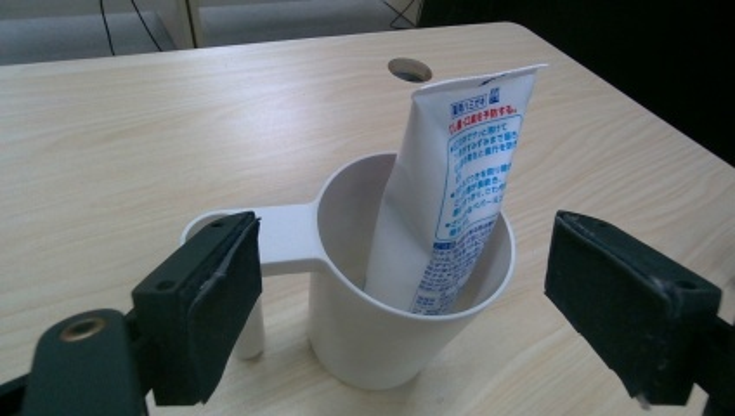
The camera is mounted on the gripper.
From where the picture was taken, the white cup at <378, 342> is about 13.5 cm away.
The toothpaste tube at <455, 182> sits 11.2 cm from the camera.
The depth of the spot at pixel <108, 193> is 24.0 cm.
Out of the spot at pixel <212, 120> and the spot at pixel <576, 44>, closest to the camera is the spot at pixel <212, 120>.
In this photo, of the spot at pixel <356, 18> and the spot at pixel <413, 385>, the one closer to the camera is the spot at pixel <413, 385>.
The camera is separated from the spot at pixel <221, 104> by 31.4 cm.
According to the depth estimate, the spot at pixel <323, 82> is 36.1 cm from the camera.
